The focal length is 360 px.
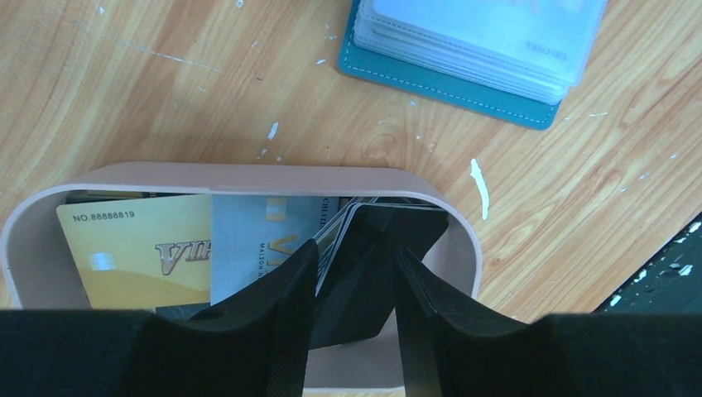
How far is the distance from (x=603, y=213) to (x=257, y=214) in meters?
0.179

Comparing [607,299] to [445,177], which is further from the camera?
[607,299]

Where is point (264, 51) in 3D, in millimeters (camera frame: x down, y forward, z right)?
(-65, 154, -40)

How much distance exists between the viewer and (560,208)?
18.9 centimetres

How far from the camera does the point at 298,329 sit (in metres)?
0.098

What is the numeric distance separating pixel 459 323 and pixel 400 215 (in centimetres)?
8.9

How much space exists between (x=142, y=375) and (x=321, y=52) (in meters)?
0.147

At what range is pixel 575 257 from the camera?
200 millimetres

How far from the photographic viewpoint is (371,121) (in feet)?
0.549

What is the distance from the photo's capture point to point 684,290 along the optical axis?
0.212m

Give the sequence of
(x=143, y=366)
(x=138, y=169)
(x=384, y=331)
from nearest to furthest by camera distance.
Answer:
1. (x=143, y=366)
2. (x=138, y=169)
3. (x=384, y=331)

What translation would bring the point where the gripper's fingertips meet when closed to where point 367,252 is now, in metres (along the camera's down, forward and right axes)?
(0.004, 0.009, 0.005)

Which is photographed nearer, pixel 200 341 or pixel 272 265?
pixel 200 341

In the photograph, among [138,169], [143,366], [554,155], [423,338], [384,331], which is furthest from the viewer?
[384,331]

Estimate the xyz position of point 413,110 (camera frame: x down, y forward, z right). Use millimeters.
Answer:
(-43, 167, 26)

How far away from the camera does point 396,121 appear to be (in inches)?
6.61

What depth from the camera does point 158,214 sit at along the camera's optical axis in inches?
5.97

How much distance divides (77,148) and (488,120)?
7.62 inches

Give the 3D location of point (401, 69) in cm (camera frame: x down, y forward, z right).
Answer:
(-5.7, 15.3, 1.9)

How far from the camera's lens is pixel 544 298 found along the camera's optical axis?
0.208 meters

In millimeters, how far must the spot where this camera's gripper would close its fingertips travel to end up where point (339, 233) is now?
9

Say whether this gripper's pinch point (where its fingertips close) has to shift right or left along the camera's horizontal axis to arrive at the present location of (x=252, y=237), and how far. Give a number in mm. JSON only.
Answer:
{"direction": "left", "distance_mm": 45}

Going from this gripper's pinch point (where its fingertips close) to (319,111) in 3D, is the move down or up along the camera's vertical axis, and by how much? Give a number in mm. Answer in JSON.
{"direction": "up", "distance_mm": 60}

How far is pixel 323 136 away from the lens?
16.9 cm

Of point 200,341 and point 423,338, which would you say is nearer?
point 200,341

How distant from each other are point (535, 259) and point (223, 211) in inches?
6.51

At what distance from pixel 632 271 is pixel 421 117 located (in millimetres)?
156
